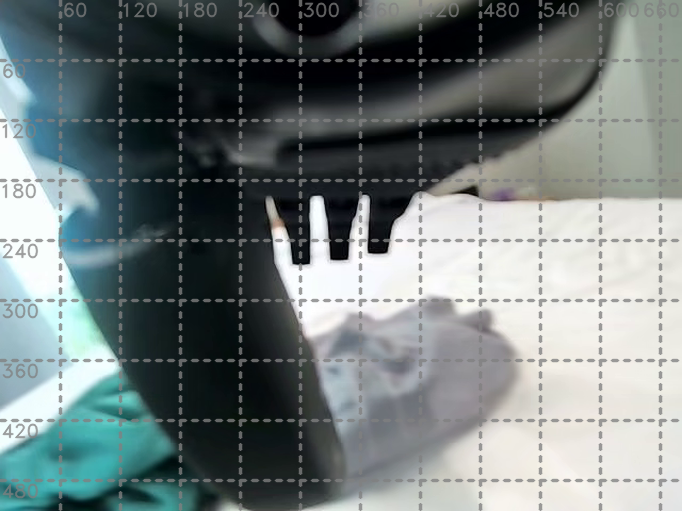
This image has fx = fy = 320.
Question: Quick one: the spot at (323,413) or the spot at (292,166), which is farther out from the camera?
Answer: The spot at (323,413).

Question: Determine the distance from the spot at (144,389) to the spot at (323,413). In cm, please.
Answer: 4.7 centimeters.

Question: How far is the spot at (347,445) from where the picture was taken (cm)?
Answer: 19.4 centimeters.

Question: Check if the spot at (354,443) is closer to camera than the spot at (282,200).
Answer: Nope.

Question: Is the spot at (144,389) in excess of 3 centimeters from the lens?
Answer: Yep.

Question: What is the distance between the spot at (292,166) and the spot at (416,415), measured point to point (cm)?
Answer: 18.6 centimeters.

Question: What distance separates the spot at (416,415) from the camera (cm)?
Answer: 20.0 centimeters.

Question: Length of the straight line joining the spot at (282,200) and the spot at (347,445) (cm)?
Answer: 16.1 centimeters.

